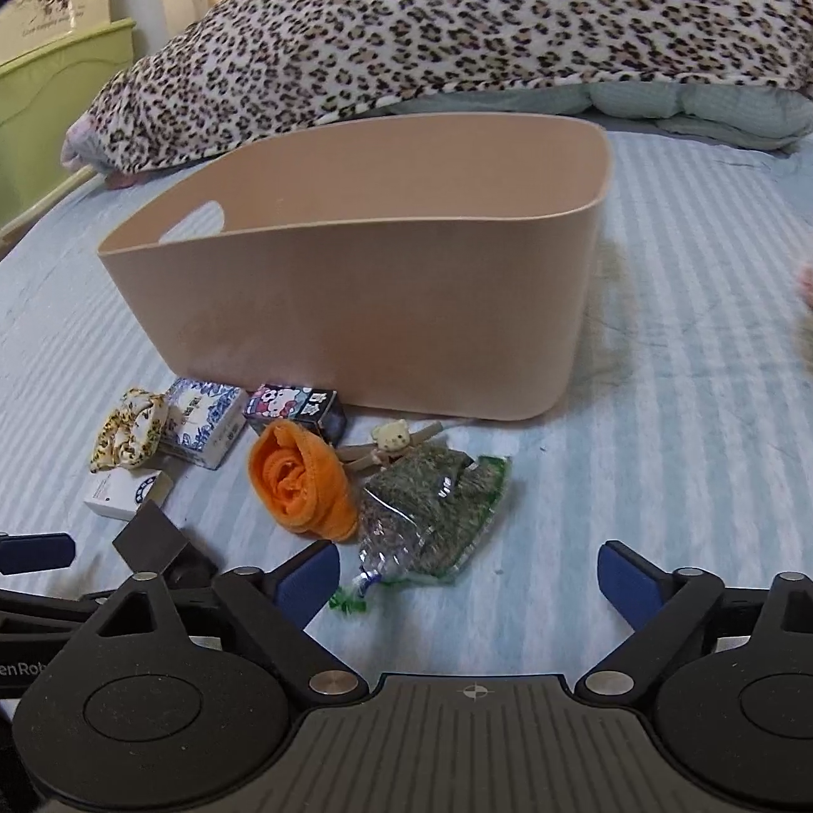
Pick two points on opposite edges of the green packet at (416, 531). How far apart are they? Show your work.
Real span ~ 5.1 cm
Endpoints: (359, 515), (475, 549)
Span in the image = sqrt((475 - 359)**2 + (549 - 515)**2) = 121 px
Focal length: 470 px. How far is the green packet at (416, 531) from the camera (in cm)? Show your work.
Depth = focal length * real span / span in the image = 470 * 5.1 / 121 = 19.8 cm
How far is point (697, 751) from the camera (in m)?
0.041
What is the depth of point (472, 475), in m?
0.190
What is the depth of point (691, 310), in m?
0.283
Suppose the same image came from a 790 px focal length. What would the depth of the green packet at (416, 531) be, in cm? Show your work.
Depth = focal length * real span / span in the image = 790 * 5.1 / 121 = 33.3 cm
